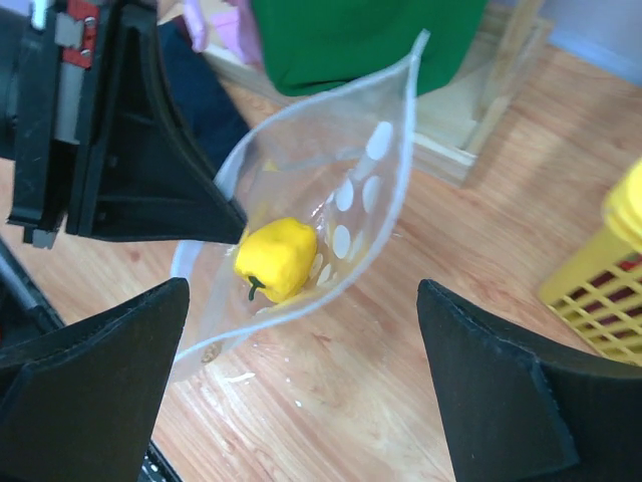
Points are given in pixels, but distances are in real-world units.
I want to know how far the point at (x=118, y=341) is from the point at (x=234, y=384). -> 359mm.
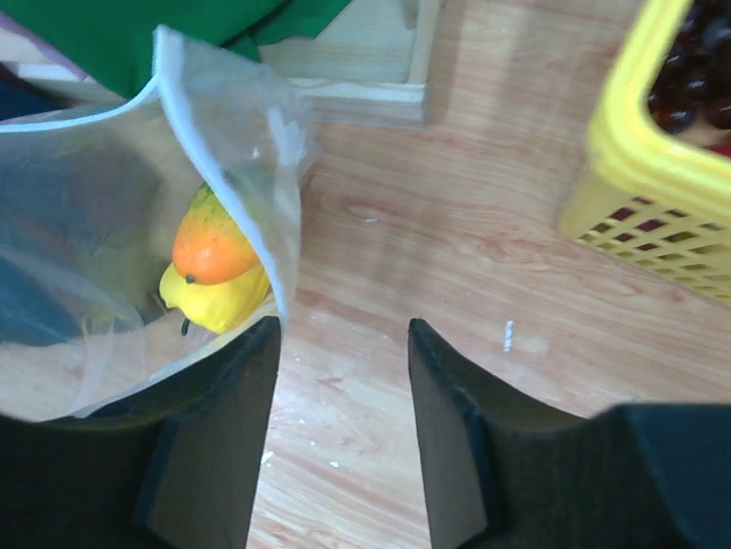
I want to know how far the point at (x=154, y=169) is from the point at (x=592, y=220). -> 399mm.
